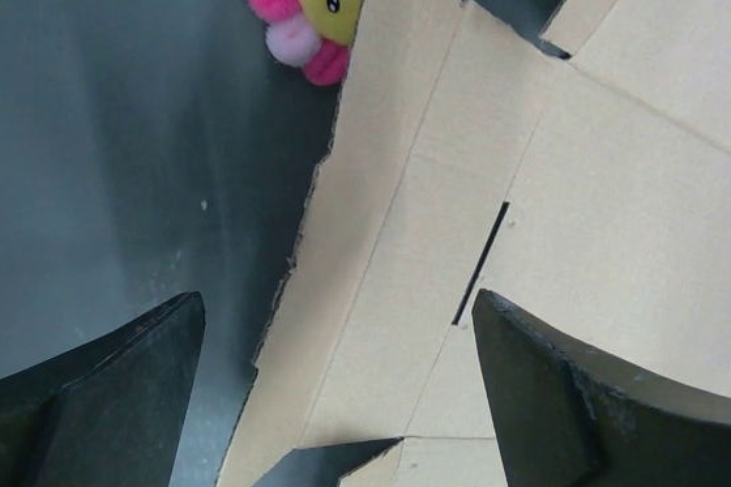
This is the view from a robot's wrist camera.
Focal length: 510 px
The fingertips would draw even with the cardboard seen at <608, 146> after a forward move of 10 centimeters.
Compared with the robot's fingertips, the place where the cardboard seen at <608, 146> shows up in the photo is higher.
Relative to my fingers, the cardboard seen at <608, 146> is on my right.
